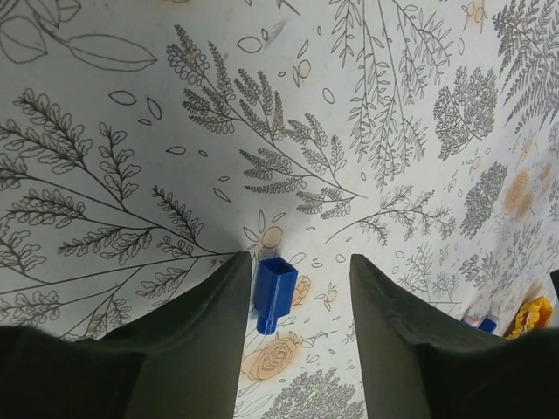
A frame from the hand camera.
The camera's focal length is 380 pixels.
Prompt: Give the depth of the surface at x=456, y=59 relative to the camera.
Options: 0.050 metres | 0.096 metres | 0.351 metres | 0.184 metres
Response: 0.184 metres

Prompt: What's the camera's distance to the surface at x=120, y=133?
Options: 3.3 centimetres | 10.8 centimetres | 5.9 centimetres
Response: 10.8 centimetres

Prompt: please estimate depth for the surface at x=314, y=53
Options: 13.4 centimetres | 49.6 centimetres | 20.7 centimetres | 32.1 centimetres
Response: 13.4 centimetres

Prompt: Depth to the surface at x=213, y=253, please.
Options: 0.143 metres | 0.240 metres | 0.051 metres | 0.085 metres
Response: 0.143 metres

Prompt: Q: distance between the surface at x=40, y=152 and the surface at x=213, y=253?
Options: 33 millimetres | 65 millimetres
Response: 65 millimetres

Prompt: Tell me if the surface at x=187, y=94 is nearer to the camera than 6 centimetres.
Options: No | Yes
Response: No

